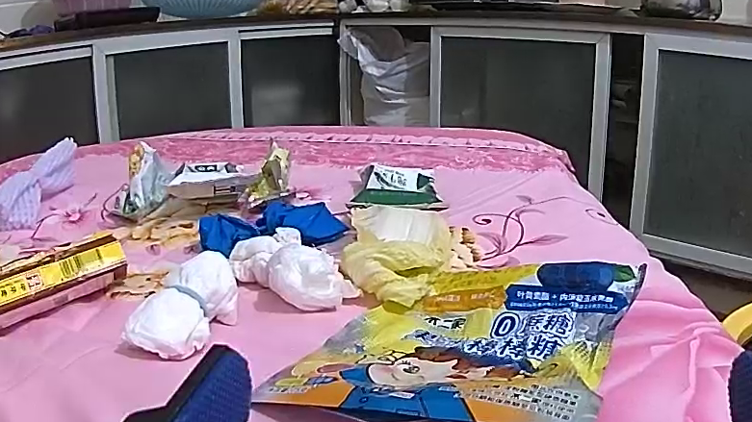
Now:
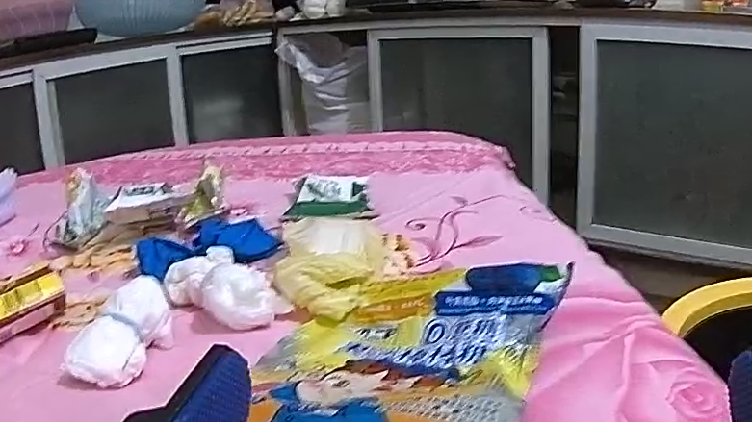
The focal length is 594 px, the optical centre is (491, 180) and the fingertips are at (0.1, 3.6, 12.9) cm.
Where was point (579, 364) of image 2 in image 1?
[646, 365]
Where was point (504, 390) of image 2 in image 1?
[581, 384]
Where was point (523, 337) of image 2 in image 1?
[594, 335]
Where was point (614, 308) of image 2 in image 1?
[679, 313]
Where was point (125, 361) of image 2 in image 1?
[188, 334]
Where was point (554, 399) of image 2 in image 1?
[622, 397]
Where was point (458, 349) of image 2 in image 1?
[529, 343]
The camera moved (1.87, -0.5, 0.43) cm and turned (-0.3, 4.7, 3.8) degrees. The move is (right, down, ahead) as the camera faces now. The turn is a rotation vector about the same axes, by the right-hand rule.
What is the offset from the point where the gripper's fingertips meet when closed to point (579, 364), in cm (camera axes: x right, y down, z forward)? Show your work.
Same point in image 1: (646, 365)
Lens distortion: too large to triangulate
Depth by eye ≈ 30.7 cm
Right of the camera ≈ 4.7 cm
Down from the camera ≈ 9.9 cm
Offset = (right, down, depth) - fingertips = (4.7, 9.9, 30.7) - (0.1, 3.6, 12.9) = (4.6, 6.3, 17.8) cm
Between the fingers? no
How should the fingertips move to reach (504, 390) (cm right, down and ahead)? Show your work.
Same point in image 1: (581, 384)
Lens distortion: too large to triangulate
Depth by eye ≈ 23.7 cm
Right of the camera ≈ 0.5 cm
Down from the camera ≈ 8.8 cm
Offset = (right, down, depth) - fingertips = (0.5, 8.8, 23.7) - (0.1, 3.6, 12.9) = (0.4, 5.2, 10.8) cm
Between the fingers? no
